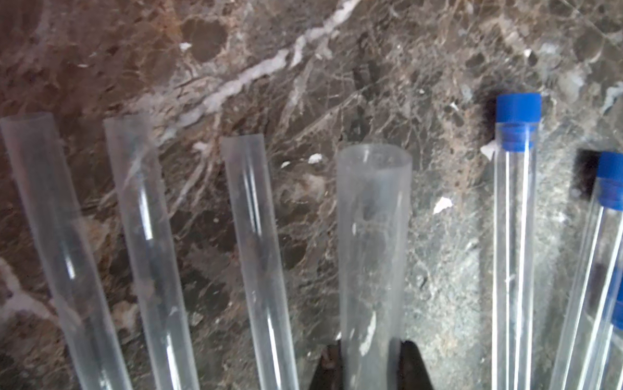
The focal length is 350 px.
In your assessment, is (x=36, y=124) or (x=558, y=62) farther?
(x=36, y=124)

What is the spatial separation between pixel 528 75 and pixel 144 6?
153mm

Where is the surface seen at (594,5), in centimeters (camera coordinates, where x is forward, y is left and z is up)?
(11.7, -11.1, 7.0)

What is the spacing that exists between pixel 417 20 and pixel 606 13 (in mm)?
76

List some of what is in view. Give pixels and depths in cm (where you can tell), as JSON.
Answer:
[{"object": "open tubes", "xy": [141, 236], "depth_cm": 15.3}, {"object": "held tube", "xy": [373, 236]}, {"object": "stoppered tubes", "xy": [513, 236], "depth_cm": 13.6}]

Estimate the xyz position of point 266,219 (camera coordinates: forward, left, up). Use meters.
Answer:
(0.144, 0.016, -0.008)

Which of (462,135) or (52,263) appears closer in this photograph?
(462,135)

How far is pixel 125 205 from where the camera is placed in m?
0.153

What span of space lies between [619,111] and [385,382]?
13.4cm

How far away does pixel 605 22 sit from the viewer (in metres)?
0.118

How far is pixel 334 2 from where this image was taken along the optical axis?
0.429ft

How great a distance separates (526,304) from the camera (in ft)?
0.457

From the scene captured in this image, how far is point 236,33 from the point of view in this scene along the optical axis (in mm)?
138

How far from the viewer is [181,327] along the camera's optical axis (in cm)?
15.8

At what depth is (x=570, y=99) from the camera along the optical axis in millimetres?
124

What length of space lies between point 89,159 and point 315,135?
0.089 m

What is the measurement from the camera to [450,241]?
14.0 centimetres
